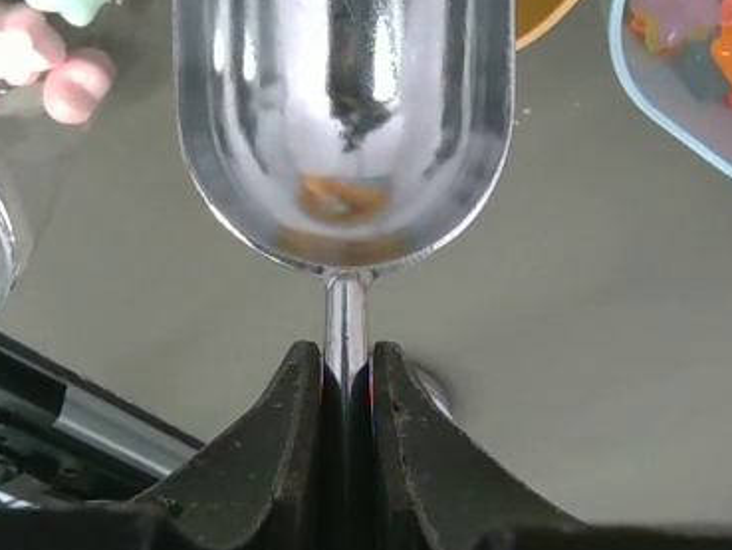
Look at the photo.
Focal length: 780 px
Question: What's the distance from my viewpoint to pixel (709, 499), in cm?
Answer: 42.1 cm

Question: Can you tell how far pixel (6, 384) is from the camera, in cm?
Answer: 37.8 cm

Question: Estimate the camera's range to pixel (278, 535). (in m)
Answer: 0.070 m

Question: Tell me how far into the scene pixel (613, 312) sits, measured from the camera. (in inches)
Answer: 12.1 in

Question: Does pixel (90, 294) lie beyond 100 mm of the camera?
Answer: yes

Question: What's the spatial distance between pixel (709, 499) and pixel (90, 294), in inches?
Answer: 13.2 in

